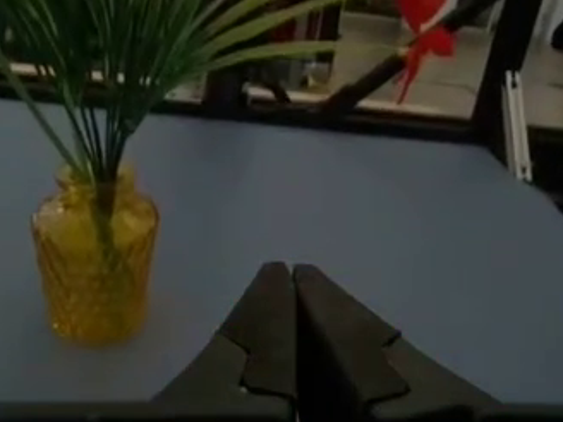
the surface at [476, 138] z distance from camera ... 0.799 m
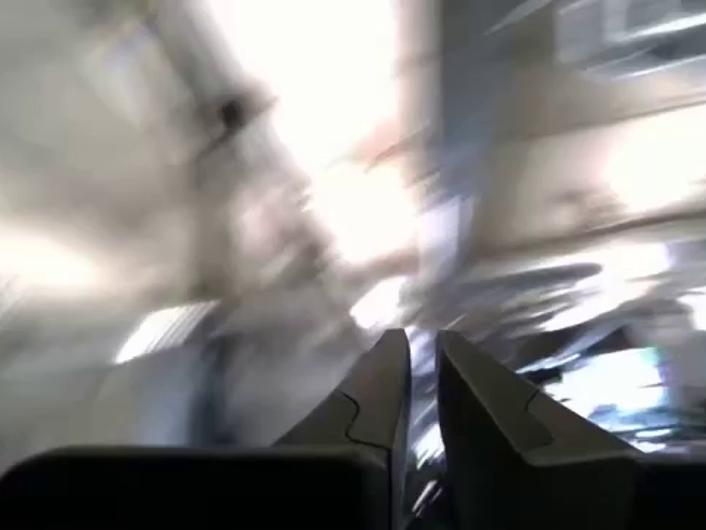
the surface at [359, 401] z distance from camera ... 0.070 m
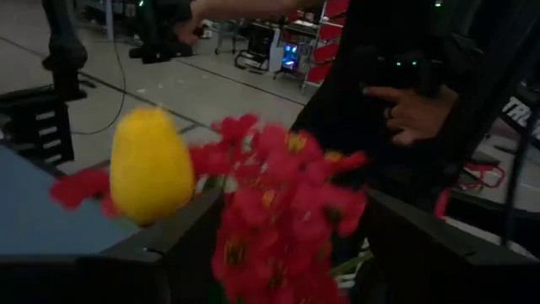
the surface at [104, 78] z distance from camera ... 3.267 m
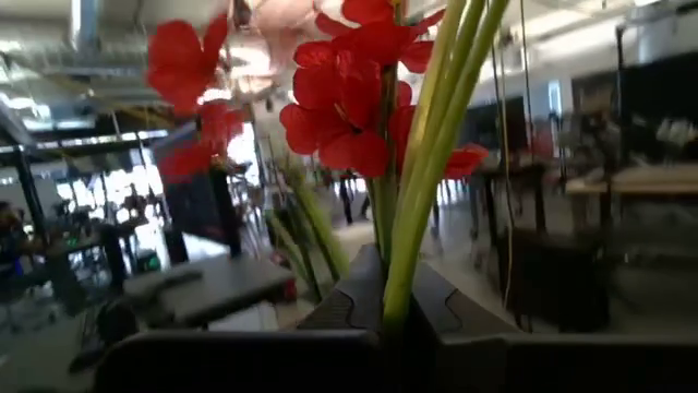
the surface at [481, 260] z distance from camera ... 3.318 m
